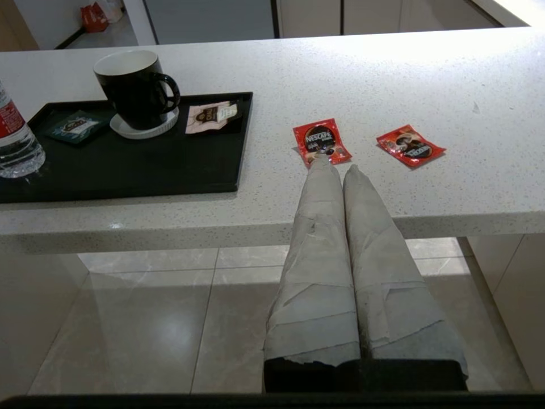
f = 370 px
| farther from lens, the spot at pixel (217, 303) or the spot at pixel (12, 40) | The spot at pixel (12, 40). |
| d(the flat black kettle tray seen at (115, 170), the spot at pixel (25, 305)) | 95cm. |
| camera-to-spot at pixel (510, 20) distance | 92cm. |
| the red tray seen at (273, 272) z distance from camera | Not in frame. |
